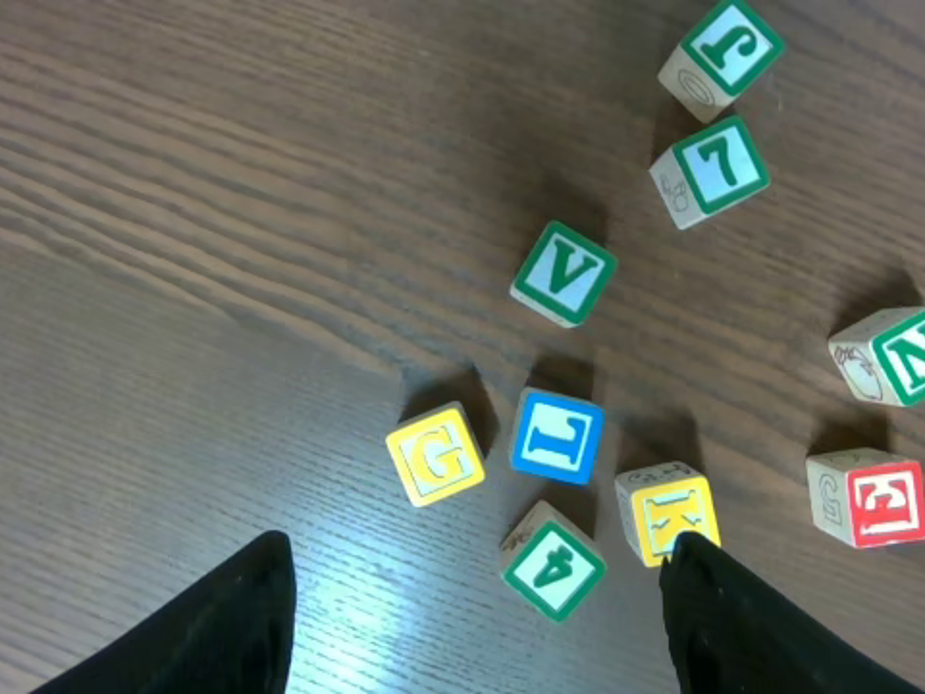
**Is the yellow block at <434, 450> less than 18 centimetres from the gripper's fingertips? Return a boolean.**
true

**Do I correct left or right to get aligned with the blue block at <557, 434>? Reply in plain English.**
It's right for the blue block at <557, 434>.

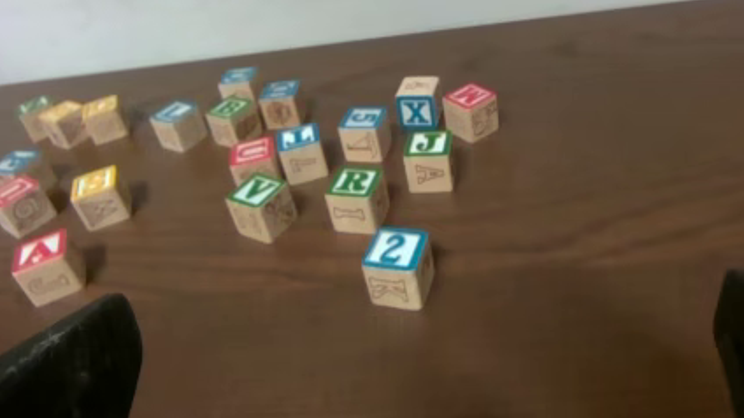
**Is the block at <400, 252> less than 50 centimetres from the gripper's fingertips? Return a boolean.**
true

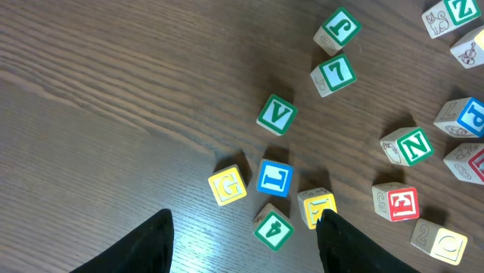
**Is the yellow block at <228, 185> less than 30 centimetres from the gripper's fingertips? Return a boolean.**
true

